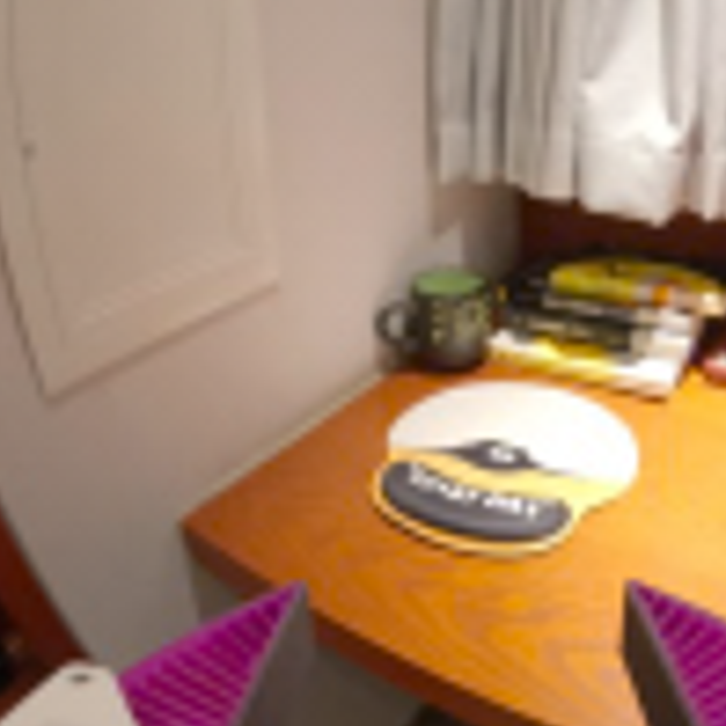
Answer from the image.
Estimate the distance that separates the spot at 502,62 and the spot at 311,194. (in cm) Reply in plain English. A straight line from the spot at 502,62 to the spot at 311,194 would be 27.9 cm long.
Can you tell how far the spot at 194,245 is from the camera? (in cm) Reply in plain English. From where the picture was taken, the spot at 194,245 is about 49.1 cm away.
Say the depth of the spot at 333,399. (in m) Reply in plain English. From the viewpoint of this photo, the spot at 333,399 is 0.675 m away.
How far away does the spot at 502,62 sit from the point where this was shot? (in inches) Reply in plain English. The spot at 502,62 is at a depth of 25.7 in.
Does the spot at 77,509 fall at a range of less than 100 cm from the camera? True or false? True.
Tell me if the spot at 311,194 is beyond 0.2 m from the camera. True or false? True.
